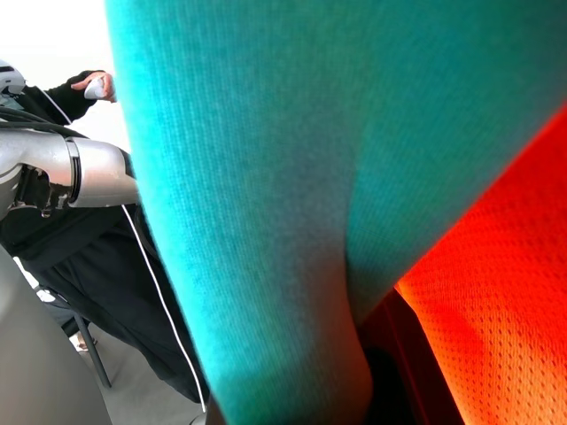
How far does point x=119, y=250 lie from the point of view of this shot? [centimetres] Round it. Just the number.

81

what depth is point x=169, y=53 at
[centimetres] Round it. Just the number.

5

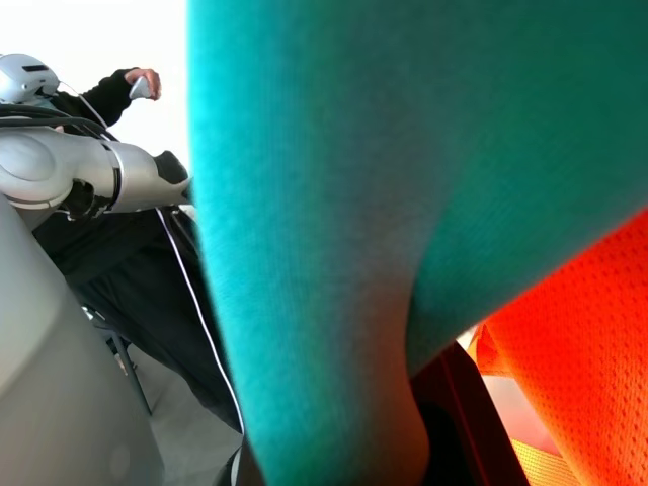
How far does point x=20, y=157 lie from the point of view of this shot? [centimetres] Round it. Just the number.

28

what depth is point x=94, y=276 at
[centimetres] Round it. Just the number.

82

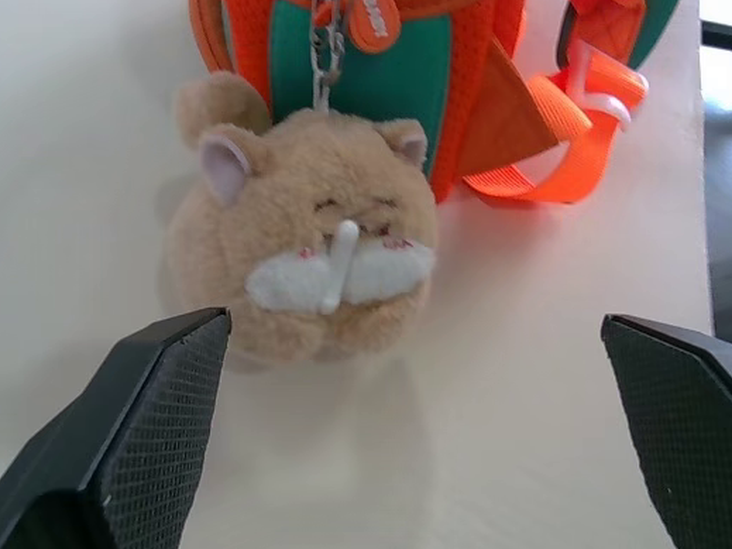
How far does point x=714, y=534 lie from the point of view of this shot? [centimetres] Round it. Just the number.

7

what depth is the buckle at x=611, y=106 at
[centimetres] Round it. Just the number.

22

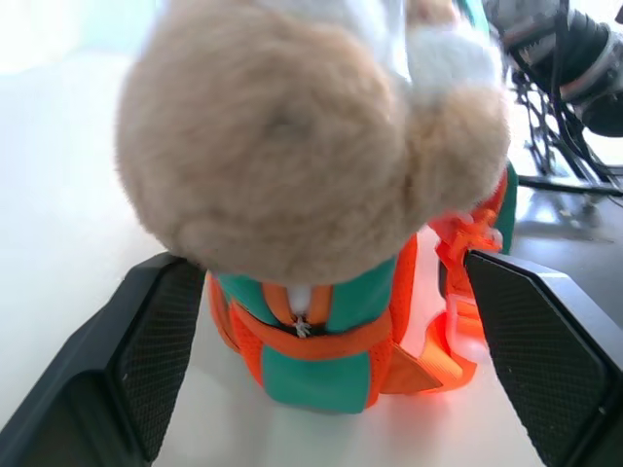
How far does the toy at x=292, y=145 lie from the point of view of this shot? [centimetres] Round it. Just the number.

6

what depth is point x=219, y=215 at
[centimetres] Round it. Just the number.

7

